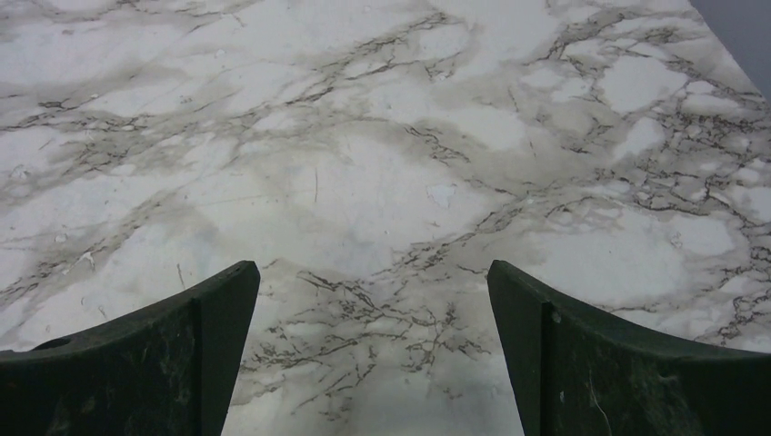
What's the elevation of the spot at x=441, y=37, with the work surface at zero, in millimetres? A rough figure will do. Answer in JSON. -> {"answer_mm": 0}
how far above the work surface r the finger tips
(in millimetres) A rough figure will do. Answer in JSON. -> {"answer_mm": 49}
